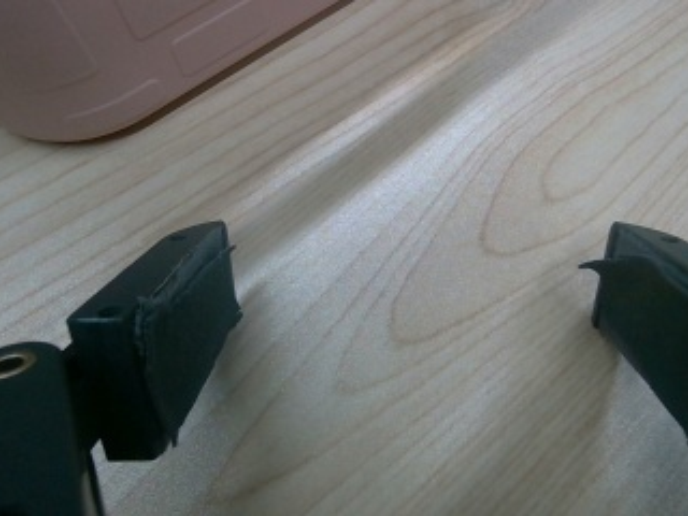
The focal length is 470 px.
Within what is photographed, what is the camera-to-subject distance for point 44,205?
0.413ft

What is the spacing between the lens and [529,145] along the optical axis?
123mm

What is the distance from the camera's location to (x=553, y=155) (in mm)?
121

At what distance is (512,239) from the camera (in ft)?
0.367

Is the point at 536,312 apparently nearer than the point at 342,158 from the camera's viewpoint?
Yes

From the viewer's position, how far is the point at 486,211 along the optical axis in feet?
0.379

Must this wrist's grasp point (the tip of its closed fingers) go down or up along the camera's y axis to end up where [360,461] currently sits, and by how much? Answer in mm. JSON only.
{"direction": "down", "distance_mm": 34}

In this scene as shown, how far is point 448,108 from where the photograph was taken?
0.130m

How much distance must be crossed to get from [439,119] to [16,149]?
11.6 centimetres

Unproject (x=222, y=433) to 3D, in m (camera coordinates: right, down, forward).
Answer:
(-0.025, 0.037, 0.099)

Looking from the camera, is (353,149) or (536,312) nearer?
(536,312)

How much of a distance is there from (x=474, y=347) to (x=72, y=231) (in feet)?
0.336

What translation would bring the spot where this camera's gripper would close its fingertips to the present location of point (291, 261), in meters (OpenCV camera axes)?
(-0.031, -0.007, 0.002)

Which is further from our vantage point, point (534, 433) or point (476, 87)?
point (476, 87)

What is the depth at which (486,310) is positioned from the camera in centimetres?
10.5

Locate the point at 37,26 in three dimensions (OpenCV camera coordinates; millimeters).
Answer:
(-63, -48, 101)

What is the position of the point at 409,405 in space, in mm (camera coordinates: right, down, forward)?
(14, 31, 99)

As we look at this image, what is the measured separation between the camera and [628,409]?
0.095 m

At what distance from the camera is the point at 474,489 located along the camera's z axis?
91mm

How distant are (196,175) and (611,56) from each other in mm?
126

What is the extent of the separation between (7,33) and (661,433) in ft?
0.521

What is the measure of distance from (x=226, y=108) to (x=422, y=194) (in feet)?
0.201

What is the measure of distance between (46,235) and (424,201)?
0.095 m

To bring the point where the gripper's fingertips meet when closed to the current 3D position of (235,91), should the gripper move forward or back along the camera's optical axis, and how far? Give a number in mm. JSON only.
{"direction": "forward", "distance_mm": 25}

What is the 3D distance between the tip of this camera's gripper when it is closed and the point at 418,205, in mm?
22
